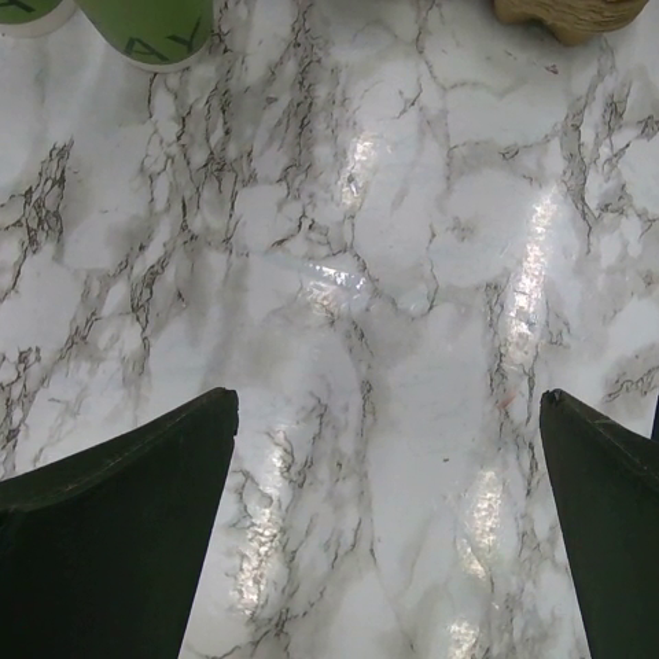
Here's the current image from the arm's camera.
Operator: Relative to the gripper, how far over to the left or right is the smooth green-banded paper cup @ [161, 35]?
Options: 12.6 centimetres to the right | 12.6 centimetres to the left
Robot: 12.6 centimetres to the left
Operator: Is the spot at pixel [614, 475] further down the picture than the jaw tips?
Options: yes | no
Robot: yes
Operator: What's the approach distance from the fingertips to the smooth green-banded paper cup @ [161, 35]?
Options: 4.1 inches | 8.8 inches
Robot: 8.8 inches
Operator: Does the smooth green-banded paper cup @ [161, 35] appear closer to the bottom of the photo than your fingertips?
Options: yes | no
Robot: no
